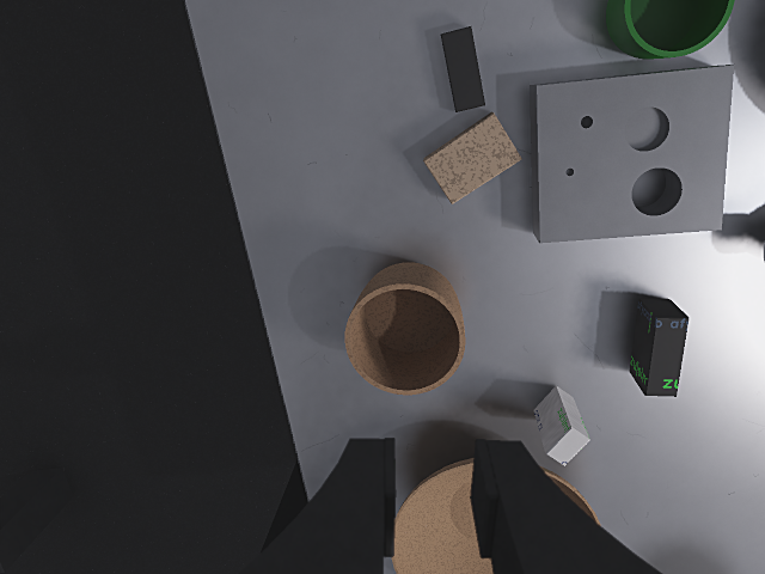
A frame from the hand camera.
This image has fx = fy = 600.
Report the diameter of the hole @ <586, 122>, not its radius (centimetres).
0.8
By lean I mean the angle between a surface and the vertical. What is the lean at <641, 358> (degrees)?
0
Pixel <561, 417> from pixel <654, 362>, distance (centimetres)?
7.9
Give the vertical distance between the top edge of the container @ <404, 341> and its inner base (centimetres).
6.1
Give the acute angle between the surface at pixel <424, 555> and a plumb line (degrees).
47
